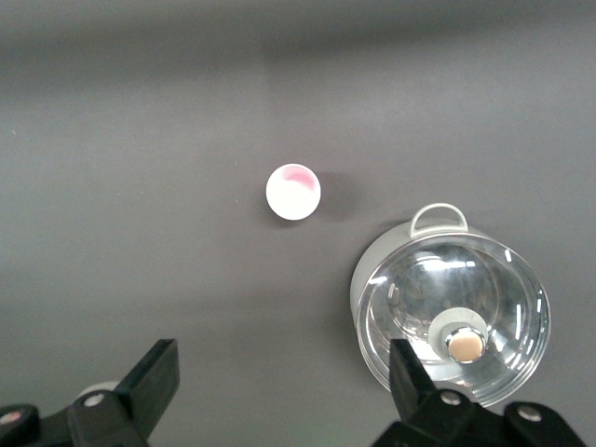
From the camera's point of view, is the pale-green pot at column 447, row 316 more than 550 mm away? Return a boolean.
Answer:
False
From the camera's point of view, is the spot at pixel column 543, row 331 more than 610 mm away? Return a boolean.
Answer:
False
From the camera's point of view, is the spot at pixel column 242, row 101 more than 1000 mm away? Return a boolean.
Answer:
False
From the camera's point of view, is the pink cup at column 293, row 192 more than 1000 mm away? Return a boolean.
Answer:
False
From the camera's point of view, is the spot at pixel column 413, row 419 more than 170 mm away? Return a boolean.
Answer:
False
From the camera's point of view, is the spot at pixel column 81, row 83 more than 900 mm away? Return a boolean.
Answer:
False
